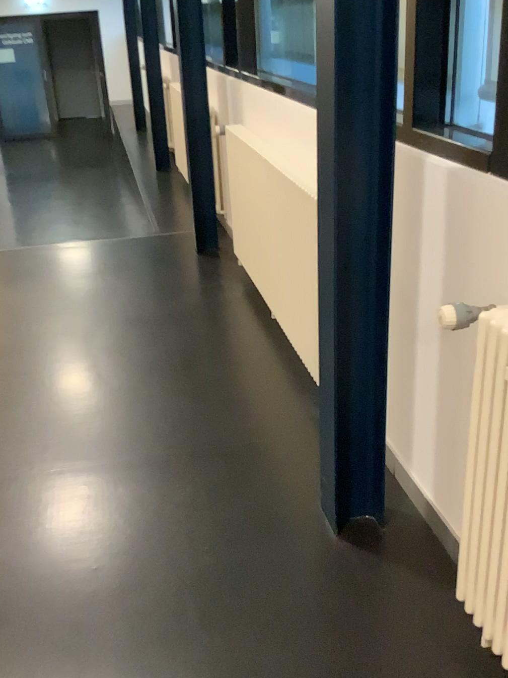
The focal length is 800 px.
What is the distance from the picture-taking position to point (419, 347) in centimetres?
231

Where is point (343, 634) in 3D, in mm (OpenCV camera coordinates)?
(225, 740, 1972)

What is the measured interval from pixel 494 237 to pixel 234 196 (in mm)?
2954

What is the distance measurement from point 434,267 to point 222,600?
3.46 ft

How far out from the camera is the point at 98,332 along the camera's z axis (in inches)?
157

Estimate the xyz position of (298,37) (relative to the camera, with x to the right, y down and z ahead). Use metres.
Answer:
(0.24, -1.65, 4.47)

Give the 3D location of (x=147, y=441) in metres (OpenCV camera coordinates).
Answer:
(-0.39, 0.38, 2.93)

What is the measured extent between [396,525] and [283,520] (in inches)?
13.4

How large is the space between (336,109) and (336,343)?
2.01ft

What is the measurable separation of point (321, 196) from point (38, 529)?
4.34 ft

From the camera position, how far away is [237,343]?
378cm

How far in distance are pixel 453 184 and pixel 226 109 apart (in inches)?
117

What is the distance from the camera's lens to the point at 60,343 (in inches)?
153

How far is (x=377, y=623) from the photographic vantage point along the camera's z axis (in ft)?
6.57

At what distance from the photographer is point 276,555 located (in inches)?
89.9

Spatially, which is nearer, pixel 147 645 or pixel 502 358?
pixel 502 358

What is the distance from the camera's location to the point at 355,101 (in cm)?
197

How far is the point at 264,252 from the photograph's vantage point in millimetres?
3858

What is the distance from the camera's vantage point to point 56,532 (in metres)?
2.42
